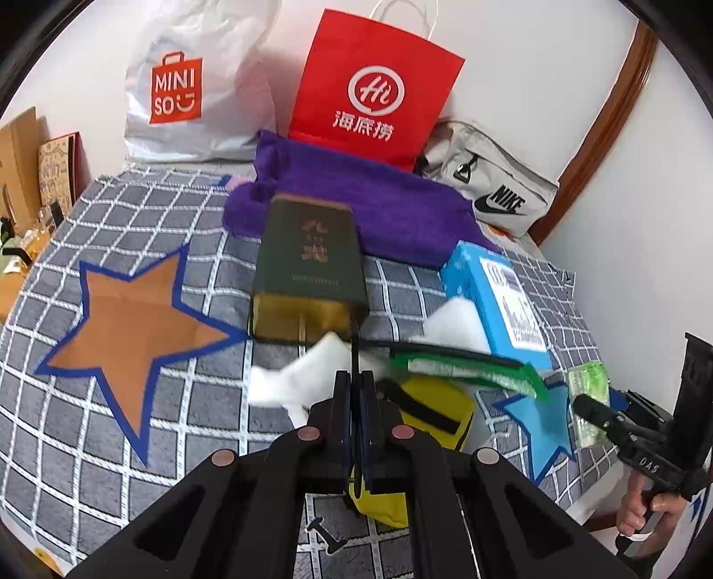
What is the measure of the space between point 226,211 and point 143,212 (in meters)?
0.118

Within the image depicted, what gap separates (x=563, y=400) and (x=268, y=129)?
574 millimetres

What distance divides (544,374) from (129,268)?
0.425 m

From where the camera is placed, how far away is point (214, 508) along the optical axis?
0.140ft

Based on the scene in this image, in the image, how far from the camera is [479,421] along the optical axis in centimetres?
22.1

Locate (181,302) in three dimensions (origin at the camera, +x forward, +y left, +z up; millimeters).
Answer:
(199, 143, 6)

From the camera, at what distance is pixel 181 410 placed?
5.96 inches

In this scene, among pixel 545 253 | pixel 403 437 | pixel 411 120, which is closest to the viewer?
pixel 403 437

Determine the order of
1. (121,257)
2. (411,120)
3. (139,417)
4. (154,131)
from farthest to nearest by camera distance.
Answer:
(411,120) > (154,131) > (121,257) > (139,417)

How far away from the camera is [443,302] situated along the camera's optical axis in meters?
0.304

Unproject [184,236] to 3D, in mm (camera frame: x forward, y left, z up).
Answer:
(240, 174, 76)

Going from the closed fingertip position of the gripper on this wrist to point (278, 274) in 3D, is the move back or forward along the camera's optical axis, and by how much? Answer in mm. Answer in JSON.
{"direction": "forward", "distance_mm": 41}

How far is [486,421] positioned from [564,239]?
0.685 m

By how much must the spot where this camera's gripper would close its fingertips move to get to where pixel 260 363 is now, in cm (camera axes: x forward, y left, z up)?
(6.4, 6.8, -0.6)

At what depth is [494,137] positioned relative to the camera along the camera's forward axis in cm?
38.8

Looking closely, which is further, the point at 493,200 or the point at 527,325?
the point at 493,200

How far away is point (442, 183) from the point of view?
452mm

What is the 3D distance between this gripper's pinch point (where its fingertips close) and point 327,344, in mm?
55

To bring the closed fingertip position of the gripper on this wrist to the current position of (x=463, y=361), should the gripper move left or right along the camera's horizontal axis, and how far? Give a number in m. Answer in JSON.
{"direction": "right", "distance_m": 0.075}

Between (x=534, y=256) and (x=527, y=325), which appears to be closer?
(x=527, y=325)

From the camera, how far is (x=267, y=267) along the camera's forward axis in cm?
17.3

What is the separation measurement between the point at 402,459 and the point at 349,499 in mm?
125

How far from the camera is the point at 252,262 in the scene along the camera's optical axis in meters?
0.251

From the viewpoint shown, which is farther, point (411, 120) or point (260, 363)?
point (411, 120)

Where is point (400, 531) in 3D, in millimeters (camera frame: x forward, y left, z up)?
(148, -35, -160)

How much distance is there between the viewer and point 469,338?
212mm

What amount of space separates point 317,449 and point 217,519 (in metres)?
0.035
